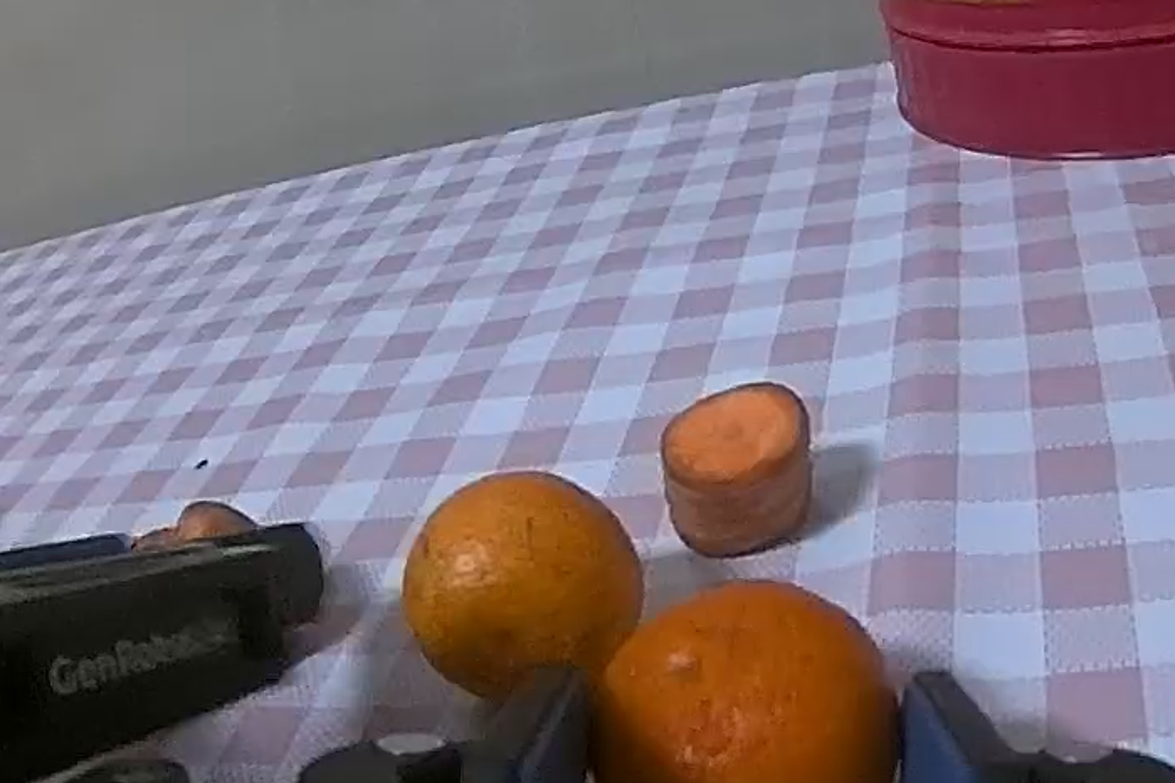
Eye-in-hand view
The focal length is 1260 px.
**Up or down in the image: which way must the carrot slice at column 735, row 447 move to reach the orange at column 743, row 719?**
Down

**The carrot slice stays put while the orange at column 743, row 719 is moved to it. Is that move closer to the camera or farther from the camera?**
Farther

